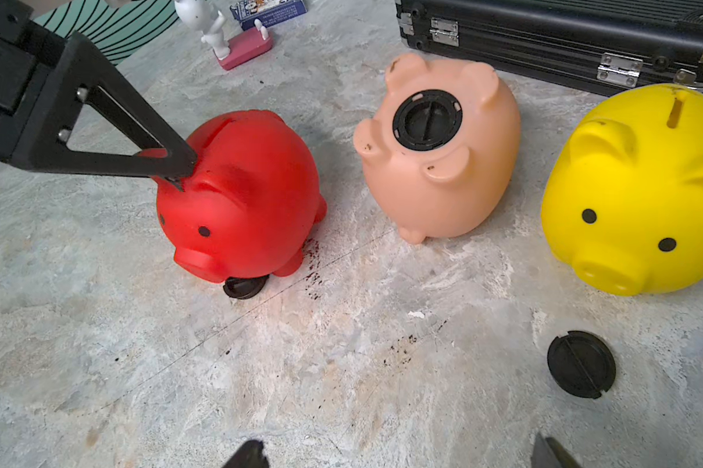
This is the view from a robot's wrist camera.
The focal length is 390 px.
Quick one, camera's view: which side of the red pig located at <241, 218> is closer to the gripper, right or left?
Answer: right
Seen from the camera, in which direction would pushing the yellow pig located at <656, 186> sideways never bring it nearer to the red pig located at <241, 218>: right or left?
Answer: right
